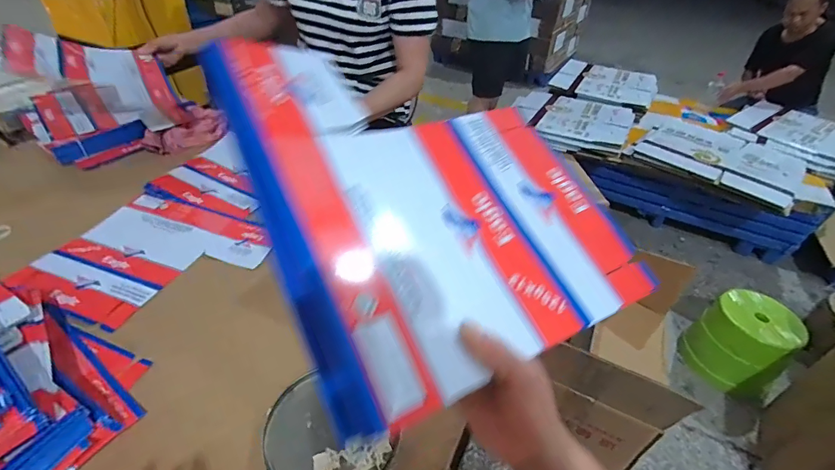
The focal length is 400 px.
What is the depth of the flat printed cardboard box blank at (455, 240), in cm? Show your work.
Edges: (239, 40), (381, 434)
Real span ≈ 37.0 cm
Span in the image = √((381 - 239)² + (434 - 40)²) = 419 px
Distance from the camera = focal length × real span / span in the image = 400 × 37.0 / 419 = 35.3 cm
